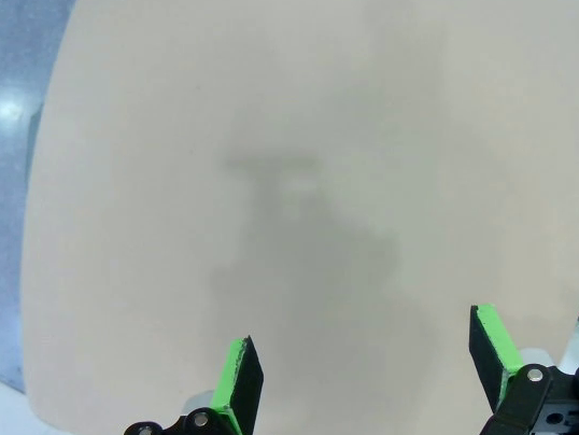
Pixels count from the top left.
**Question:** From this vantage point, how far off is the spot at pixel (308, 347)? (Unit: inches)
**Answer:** 13.3 in

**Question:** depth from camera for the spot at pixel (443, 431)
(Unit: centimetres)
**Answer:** 34.5 cm

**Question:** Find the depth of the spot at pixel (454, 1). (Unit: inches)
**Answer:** 11.9 in

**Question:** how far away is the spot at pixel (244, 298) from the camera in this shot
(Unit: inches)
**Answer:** 13.2 in

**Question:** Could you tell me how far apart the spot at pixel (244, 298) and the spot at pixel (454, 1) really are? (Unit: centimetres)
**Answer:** 33.5 cm

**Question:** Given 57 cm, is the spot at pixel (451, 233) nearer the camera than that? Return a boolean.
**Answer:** true

